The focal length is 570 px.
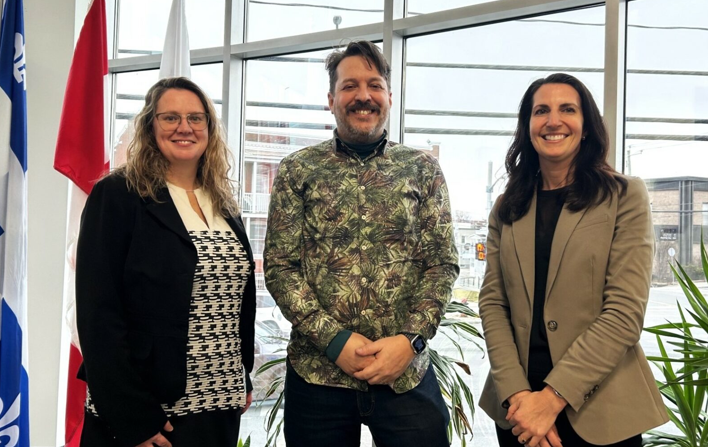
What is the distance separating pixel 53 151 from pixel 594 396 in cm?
348

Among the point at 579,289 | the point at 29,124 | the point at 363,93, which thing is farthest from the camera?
the point at 29,124

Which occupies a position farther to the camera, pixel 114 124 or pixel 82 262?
pixel 114 124

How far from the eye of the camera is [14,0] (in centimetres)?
291

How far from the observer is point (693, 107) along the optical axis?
97.9 inches

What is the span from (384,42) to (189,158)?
1674 mm

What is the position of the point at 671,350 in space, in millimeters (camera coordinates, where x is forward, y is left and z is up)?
(2469, -1393, -556)

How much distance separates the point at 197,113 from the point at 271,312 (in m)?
1.89

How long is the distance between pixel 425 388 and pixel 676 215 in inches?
59.1

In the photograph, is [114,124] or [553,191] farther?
[114,124]

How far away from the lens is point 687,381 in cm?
186

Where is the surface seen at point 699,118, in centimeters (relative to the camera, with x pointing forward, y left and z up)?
(248, -152, 46)

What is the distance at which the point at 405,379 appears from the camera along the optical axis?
1.79 m

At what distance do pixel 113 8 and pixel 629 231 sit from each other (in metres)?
3.83

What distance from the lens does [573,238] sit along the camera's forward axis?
62.1 inches

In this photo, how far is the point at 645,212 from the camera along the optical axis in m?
1.56

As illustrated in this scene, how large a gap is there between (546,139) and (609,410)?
30.3 inches

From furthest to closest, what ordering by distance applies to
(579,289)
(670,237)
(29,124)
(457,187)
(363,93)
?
(29,124) > (457,187) > (670,237) > (363,93) > (579,289)

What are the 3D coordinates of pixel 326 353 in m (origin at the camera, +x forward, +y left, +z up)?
(1.73, 0.08, -0.40)

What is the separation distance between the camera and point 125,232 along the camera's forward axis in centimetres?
164

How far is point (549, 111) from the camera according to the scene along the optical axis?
5.51ft

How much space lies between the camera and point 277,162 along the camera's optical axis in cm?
365

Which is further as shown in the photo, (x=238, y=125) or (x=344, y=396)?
(x=238, y=125)
